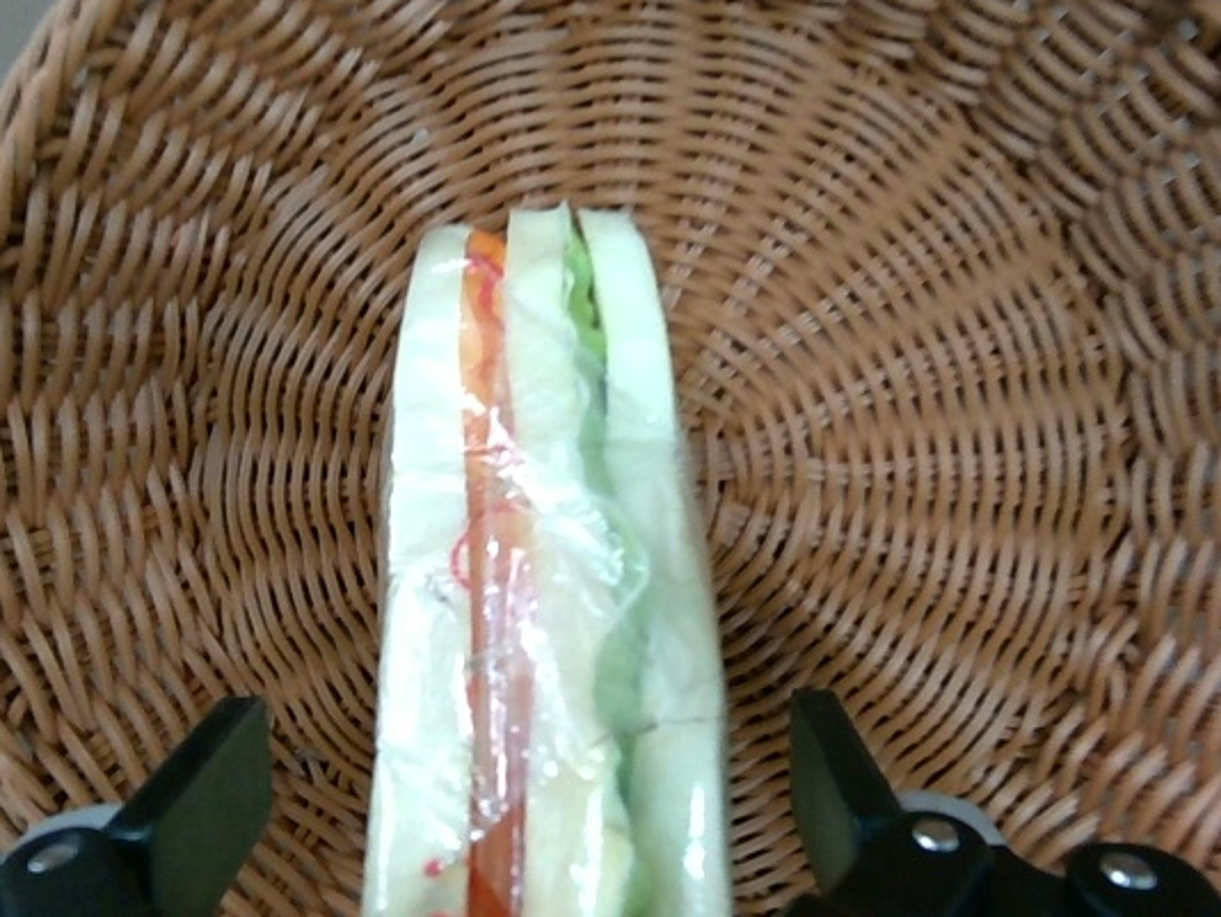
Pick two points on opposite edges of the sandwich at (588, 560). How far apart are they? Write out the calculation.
Physical size ≈ 5.0 cm
Opposite edges: (385, 560), (705, 560)
Apparent size = 705 - 385 = 320 px
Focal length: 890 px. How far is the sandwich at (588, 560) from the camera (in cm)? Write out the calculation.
Depth = focal length · physical size / apparent size = 890 · 5.0 / 320 = 13.9 cm
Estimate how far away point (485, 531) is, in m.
0.14
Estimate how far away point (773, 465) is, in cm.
20.1
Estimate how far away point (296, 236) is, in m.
0.21
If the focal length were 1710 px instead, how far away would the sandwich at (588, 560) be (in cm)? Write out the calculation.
Depth = focal length · physical size / apparent size = 1710 · 5.0 / 320 = 26.7 cm
